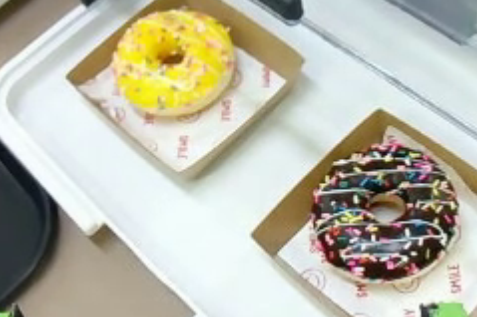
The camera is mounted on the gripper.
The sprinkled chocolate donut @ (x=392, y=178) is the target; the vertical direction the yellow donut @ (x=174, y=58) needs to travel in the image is down.
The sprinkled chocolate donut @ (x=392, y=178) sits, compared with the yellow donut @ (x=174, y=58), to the right in the photo.
